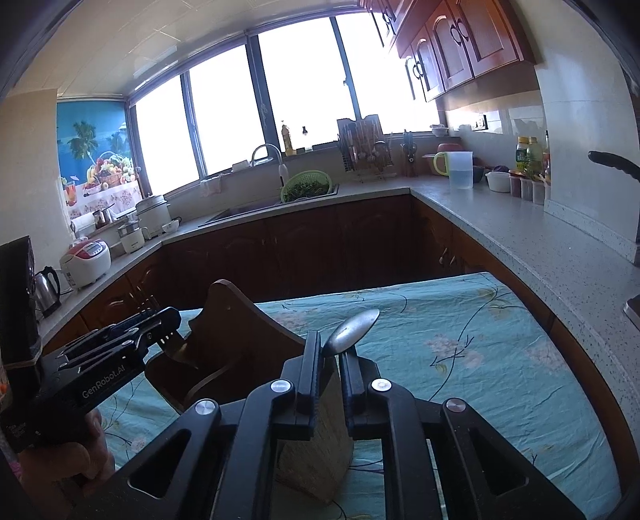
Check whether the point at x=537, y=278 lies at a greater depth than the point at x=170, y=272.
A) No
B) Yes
A
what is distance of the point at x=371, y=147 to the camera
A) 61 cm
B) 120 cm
B
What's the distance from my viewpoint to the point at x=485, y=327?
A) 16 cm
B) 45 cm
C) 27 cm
C
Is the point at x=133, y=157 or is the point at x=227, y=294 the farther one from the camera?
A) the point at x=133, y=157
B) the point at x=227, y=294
A
